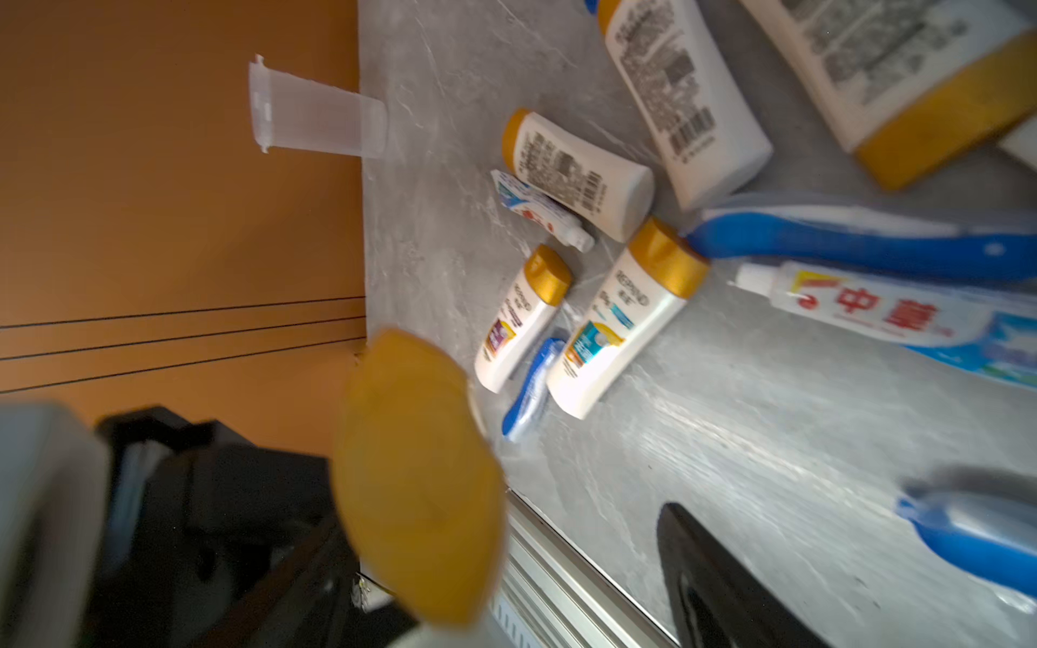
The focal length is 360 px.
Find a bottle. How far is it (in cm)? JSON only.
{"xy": [657, 275], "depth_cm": 18.1}
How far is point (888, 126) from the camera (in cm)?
11.6
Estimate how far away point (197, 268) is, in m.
0.511
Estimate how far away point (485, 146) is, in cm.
31.2
